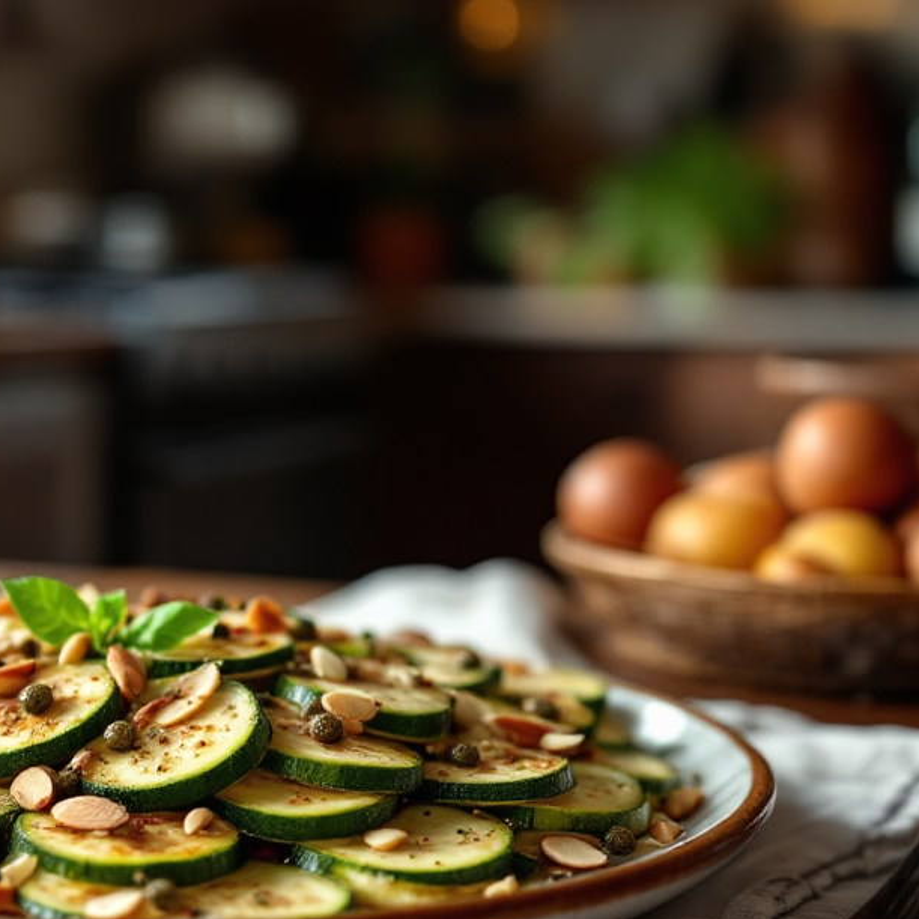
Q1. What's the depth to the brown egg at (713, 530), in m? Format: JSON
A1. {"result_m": 0.931}

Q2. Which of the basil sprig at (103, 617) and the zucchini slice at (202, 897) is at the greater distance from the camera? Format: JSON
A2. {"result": "basil sprig"}

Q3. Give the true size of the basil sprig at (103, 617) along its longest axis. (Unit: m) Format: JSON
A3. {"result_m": 0.051}

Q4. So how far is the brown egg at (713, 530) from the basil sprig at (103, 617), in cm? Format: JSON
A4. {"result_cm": 33.6}

